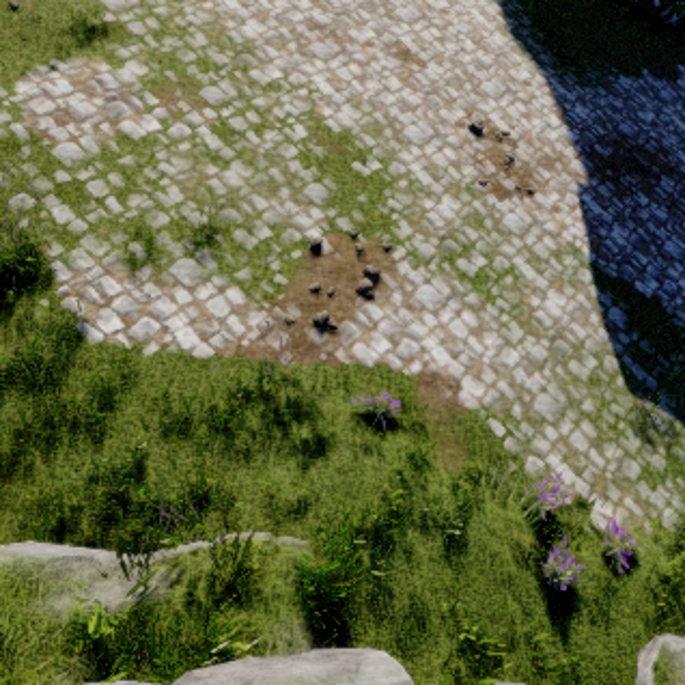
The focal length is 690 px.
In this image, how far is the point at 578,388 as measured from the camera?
1177 cm

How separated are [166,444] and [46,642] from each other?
2869 millimetres

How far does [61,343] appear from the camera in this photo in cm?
1033

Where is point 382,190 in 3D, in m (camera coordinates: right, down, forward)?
(0.81, -2.91, 12.91)

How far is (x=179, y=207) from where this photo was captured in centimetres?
1178

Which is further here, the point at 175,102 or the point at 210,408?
the point at 175,102

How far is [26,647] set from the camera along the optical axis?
295 inches

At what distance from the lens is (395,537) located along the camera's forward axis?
375 inches

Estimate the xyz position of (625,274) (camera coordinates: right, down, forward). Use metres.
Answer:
(5.84, -1.39, 13.31)

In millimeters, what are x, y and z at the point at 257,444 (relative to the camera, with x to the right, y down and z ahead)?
(-1054, 1339, 10111)

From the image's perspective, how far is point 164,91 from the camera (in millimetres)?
12861

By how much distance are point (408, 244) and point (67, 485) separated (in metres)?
6.36

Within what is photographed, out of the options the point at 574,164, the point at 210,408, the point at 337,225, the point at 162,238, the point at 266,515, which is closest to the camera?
the point at 266,515

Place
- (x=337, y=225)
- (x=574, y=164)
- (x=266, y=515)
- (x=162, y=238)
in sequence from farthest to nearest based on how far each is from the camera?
(x=574, y=164), (x=337, y=225), (x=162, y=238), (x=266, y=515)

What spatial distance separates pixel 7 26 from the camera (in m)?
12.8

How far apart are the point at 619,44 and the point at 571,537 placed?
1453cm

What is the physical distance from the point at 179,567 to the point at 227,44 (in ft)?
32.3

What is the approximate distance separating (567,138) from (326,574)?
1098cm

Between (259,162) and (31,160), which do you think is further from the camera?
(259,162)

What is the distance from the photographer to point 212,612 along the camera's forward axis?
8.42 m

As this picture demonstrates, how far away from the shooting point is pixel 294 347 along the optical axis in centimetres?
1102

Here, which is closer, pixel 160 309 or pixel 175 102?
pixel 160 309

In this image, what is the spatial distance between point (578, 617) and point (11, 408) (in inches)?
310
